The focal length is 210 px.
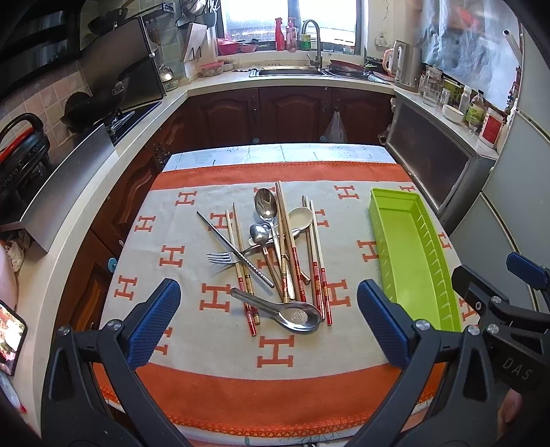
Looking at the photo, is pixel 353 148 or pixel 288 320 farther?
pixel 353 148

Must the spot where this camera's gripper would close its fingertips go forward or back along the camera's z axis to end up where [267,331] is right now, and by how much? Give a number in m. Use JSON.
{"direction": "forward", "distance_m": 0.121}

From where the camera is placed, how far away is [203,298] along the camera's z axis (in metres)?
0.285

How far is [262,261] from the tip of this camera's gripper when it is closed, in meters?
0.202

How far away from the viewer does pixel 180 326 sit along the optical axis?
0.834ft

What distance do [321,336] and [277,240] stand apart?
16.7 centimetres

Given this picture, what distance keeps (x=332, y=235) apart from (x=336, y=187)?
0.432 ft

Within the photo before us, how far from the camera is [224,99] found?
89.8 centimetres

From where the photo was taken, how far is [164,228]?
0.382m

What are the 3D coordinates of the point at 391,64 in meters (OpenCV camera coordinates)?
(0.749, -0.924, 0.886)

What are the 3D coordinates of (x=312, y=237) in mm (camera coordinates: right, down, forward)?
(70, 37, 345)

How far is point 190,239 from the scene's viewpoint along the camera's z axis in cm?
36.1

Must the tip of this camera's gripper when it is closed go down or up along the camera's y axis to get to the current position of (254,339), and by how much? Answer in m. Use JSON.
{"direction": "down", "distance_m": 0.130}

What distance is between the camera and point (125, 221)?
472mm

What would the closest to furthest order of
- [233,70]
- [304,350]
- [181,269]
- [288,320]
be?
[304,350] < [288,320] < [181,269] < [233,70]

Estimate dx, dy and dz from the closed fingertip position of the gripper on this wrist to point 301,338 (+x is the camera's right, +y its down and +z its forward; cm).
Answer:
(4.2, 12.8, 11.2)

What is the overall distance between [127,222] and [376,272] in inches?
23.24

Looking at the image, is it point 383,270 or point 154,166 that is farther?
point 154,166

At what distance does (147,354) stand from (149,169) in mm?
663

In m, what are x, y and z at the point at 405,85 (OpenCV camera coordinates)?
(0.768, -0.733, 0.842)

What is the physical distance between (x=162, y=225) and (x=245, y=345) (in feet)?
0.926

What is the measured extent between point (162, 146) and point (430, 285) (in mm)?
865

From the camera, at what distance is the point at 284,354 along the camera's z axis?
22.8cm

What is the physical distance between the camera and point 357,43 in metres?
1.112

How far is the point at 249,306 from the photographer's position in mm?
275

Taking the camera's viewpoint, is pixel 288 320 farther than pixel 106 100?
No

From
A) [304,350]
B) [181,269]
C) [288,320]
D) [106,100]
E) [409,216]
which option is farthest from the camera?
[106,100]
